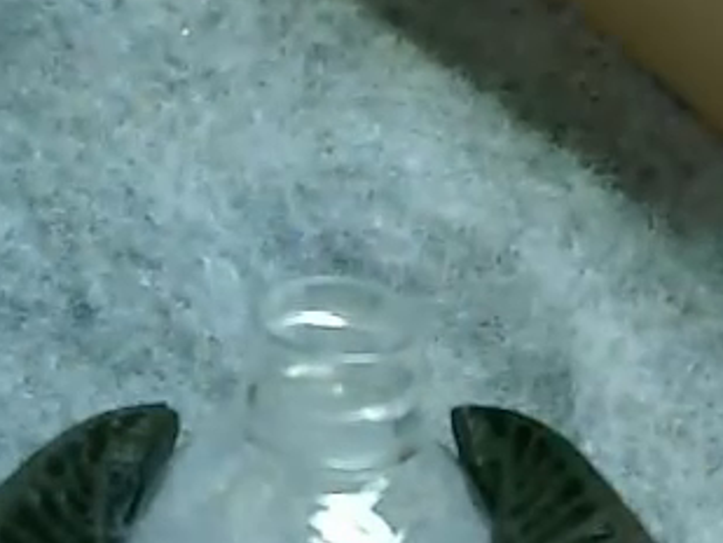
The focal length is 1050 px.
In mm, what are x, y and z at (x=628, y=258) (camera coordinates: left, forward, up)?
(-46, 184, 2)

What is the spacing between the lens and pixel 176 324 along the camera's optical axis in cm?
16.9

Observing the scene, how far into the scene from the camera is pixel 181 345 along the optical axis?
0.17 metres

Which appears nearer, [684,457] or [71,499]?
[71,499]

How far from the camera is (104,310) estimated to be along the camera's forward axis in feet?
0.55

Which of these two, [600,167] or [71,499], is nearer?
[71,499]

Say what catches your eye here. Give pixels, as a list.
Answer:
- uncapped clear bottle (328,345)

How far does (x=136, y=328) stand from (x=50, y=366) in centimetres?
1.4

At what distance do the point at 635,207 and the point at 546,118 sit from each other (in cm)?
2.2

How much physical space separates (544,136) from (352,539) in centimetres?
9.3

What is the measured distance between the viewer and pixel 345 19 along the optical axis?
18.1 centimetres

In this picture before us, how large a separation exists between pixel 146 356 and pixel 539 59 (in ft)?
0.28

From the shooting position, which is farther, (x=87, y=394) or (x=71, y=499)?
(x=87, y=394)

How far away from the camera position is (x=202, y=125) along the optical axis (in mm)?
174

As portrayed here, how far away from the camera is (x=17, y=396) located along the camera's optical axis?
0.536ft

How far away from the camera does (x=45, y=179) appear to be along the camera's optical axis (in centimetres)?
16.8

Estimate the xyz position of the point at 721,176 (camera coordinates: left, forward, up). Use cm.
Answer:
(-6.4, 18.9, 1.7)

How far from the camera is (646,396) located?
18.1cm
